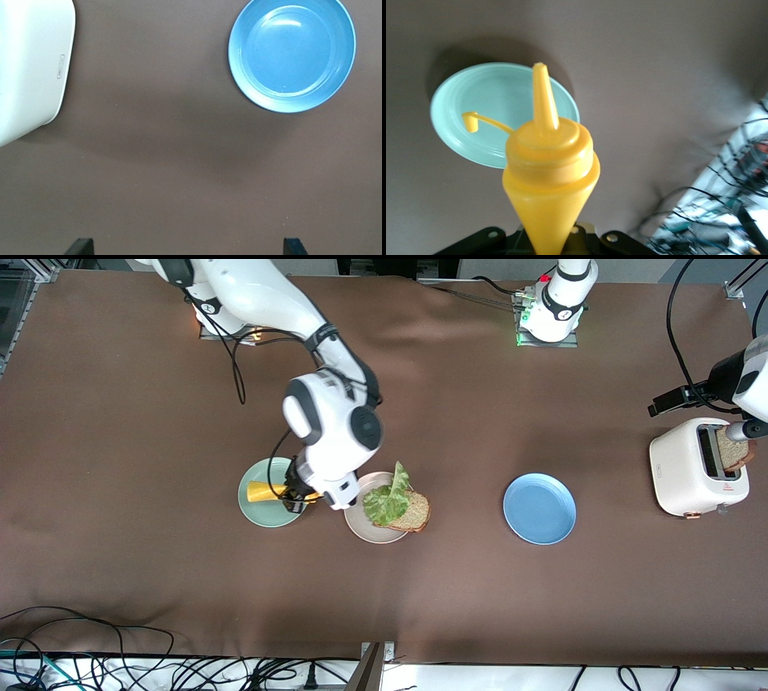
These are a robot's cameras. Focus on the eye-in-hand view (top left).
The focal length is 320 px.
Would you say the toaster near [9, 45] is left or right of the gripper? left
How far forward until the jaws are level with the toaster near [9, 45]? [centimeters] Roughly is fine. 21cm
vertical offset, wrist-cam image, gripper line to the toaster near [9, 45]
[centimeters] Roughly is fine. 13cm up
